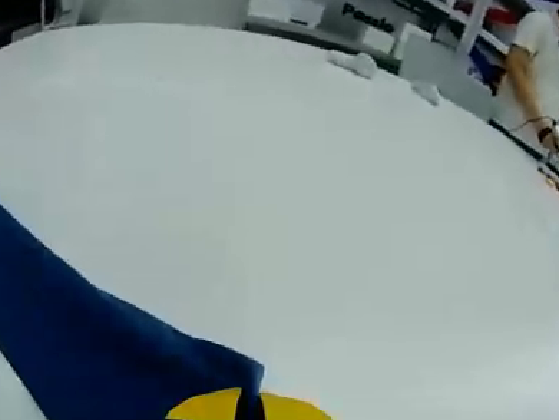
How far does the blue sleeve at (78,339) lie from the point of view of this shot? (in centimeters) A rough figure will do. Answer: approximately 11 centimeters
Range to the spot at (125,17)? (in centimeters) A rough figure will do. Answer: approximately 196 centimeters
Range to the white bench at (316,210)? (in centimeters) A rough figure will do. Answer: approximately 24 centimeters
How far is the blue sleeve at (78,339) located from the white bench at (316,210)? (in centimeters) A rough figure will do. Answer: approximately 19 centimeters
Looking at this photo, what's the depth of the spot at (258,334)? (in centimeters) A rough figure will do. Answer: approximately 15 centimeters
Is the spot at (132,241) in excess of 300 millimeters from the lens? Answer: no
